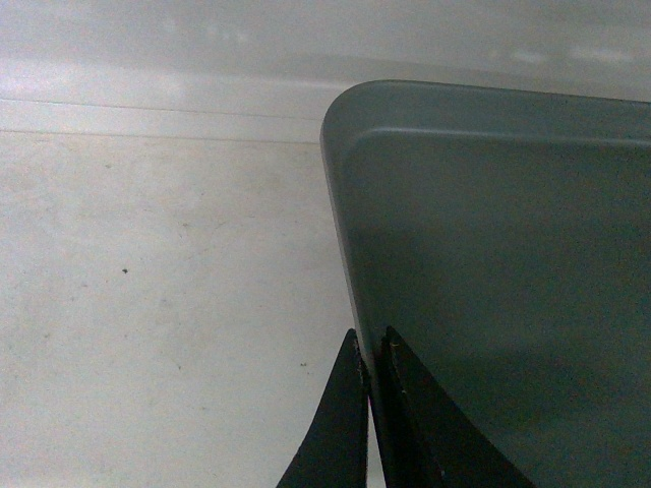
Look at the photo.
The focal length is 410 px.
What's the depth to the surface at 117,418?
(A) 171 mm
(B) 49 mm
(C) 91 mm
=> A
From the viewpoint of this shot, is the surface at 297,354 under 350 mm away?
(A) Yes
(B) No
=> A
Tell me: the surface at 539,149 or the surface at 230,316, which is nearer the camera?
(A) the surface at 539,149
(B) the surface at 230,316
=> A
Report the point-to-point distance between the surface at 100,52 and the surface at 539,149.
(A) 463 mm
(B) 247 mm
=> B
From this vantage point, how far off is the surface at 71,404?
(A) 48 mm
(B) 172 mm
(C) 74 mm
(D) 112 mm
=> B
How far is the surface at 100,52 beyond the surface at 595,453 as seen from the camera?
(A) 142 mm
(B) 76 mm
=> A
